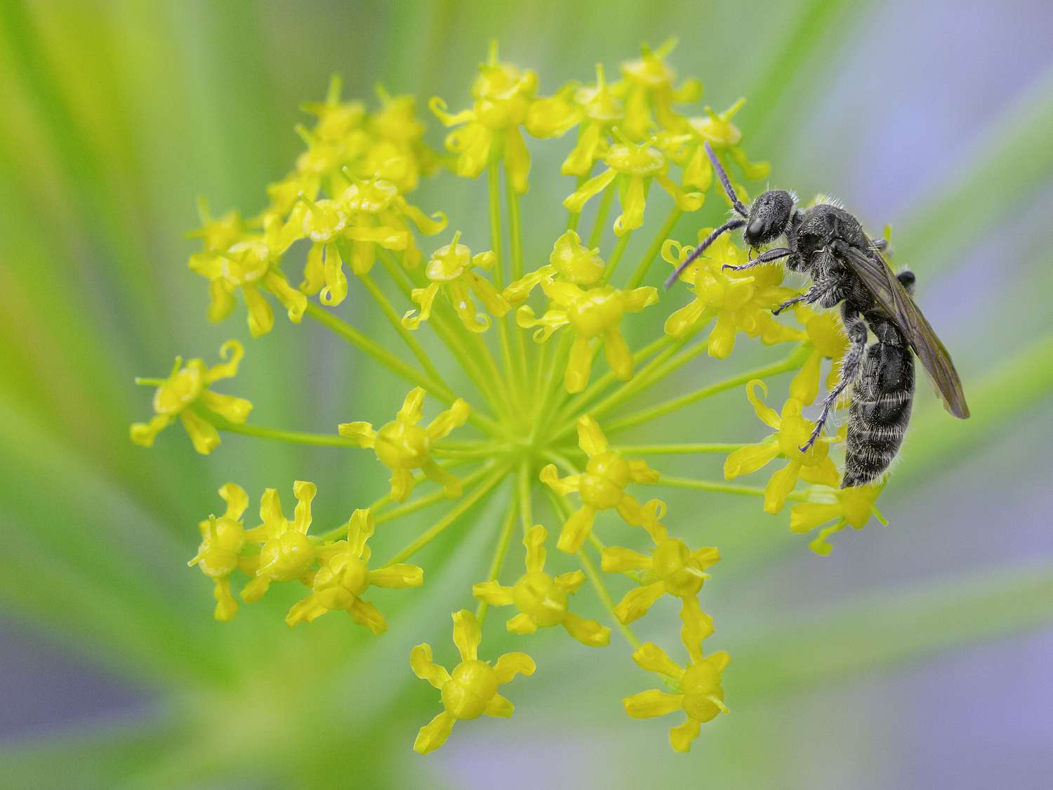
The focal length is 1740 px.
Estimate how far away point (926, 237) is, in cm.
6.1
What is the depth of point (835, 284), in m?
0.05
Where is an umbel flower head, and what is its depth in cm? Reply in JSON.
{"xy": [515, 373], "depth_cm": 4.8}
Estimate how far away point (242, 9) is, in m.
0.06
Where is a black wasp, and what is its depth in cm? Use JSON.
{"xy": [861, 311], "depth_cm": 5.0}
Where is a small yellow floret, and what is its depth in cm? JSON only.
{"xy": [684, 682], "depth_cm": 4.6}
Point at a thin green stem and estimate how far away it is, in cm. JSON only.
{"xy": [499, 281], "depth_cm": 4.7}
